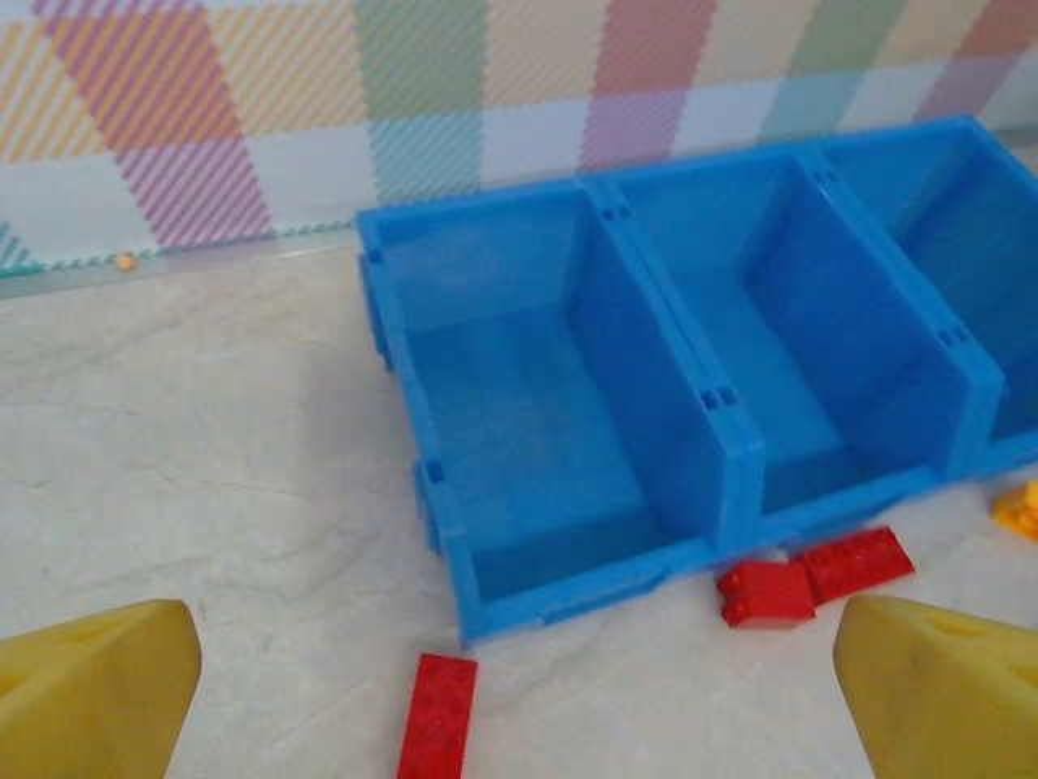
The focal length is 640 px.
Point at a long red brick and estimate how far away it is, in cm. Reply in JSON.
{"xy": [438, 714], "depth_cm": 32.0}
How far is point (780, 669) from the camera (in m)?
0.363
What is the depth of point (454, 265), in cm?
41.8
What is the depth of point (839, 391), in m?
0.427
